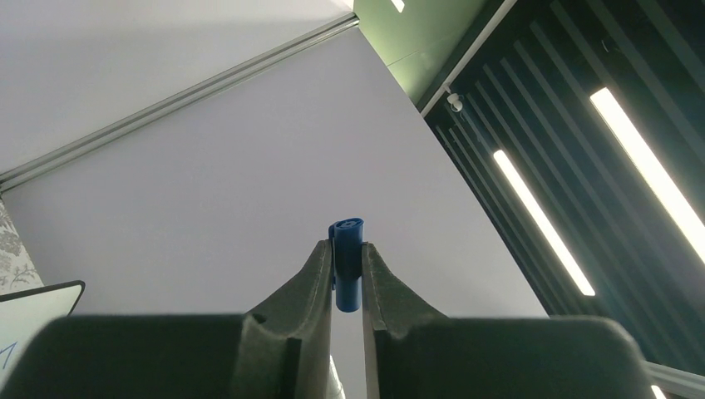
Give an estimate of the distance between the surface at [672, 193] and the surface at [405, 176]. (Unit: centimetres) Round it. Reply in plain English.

My estimate is 167 centimeters.

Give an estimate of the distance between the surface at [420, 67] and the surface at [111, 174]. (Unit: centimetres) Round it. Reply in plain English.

My estimate is 187 centimeters.

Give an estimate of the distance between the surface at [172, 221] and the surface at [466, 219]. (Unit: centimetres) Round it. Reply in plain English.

My estimate is 73 centimeters.

